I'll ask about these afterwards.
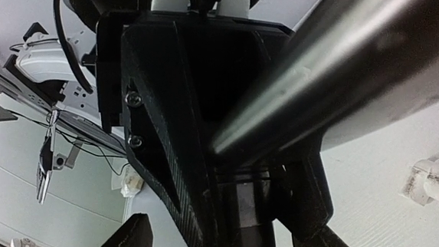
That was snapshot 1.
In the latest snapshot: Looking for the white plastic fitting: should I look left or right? right
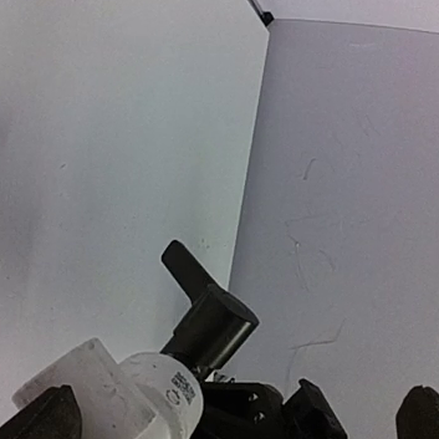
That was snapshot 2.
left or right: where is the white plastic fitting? left
